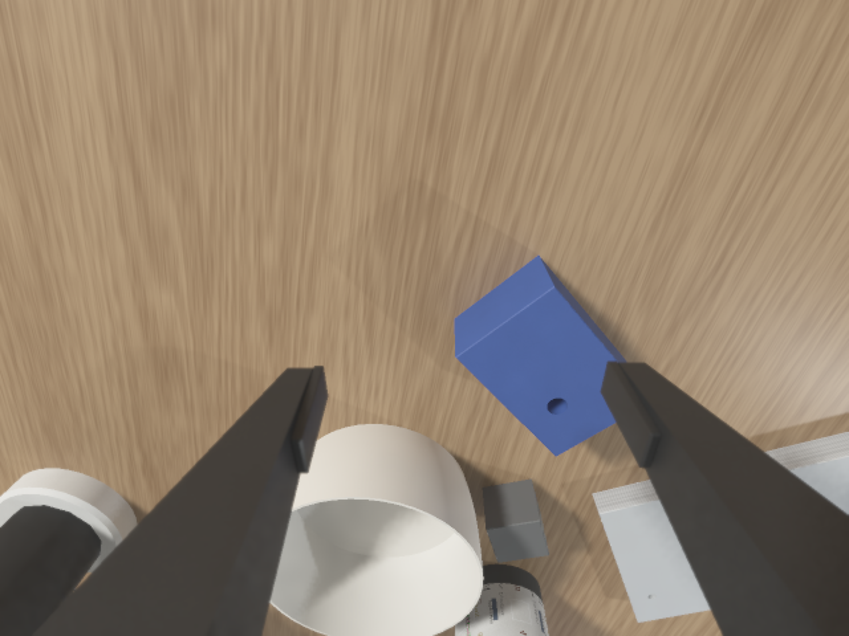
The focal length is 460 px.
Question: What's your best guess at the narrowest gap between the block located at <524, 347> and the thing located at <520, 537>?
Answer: 6 centimetres.

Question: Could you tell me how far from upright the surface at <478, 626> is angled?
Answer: 0 deg.

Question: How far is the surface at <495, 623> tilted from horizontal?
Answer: 90 deg.

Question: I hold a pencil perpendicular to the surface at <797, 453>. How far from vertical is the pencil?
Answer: 90 deg.

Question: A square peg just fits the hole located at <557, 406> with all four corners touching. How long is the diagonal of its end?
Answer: 1 centimetre.

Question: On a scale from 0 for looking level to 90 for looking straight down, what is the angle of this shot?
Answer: 62 deg.

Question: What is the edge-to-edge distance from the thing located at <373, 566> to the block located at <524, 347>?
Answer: 6 centimetres.

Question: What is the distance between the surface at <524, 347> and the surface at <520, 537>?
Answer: 14 centimetres.

